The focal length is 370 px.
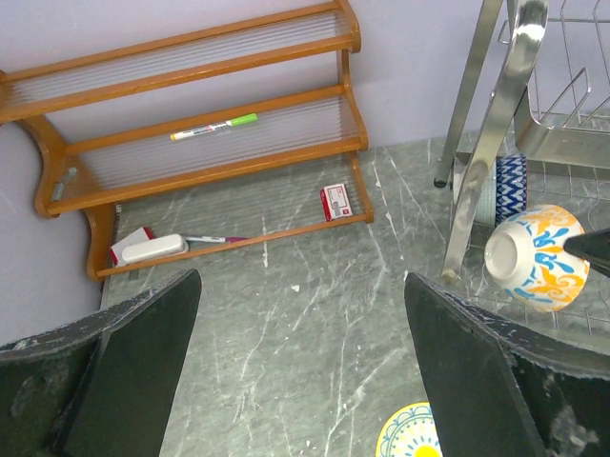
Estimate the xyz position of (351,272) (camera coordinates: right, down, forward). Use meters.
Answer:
(0.077, 0.068, 0.611)

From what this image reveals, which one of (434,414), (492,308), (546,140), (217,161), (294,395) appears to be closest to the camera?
(434,414)

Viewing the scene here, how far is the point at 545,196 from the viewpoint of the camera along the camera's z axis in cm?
64.7

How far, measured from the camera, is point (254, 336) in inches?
22.53

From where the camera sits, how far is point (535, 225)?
0.391 meters

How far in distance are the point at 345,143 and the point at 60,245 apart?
1.556 feet

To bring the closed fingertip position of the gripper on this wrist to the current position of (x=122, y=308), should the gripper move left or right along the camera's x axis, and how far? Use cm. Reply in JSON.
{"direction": "left", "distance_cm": 4.9}

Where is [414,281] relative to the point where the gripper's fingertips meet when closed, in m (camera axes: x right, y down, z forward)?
(0.040, 0.000, -0.010)

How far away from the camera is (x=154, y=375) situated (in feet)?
0.339

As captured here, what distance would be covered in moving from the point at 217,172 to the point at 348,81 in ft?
0.795

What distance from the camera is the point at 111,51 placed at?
51.3 centimetres

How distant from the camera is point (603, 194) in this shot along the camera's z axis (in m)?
0.637

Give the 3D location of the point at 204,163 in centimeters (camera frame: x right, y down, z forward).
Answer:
(-18.3, -12.5, 68.7)

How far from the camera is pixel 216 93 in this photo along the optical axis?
1.976 feet

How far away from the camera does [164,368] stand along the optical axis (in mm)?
110

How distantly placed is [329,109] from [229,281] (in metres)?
0.340

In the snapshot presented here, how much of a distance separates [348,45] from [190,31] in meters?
0.223

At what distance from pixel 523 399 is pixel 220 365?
53.9cm

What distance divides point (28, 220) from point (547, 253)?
0.662 m

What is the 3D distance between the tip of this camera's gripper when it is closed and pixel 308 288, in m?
0.462

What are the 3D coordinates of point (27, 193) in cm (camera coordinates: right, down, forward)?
(-40.2, -5.4, 53.6)

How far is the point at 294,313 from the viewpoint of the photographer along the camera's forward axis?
0.585 m

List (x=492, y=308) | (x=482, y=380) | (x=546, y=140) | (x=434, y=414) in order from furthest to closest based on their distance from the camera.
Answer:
(x=492, y=308)
(x=546, y=140)
(x=434, y=414)
(x=482, y=380)

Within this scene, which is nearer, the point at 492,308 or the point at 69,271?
the point at 492,308

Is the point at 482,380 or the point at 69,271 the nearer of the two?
the point at 482,380

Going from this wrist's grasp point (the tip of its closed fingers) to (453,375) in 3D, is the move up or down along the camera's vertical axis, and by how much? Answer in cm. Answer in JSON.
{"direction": "down", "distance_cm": 2.1}
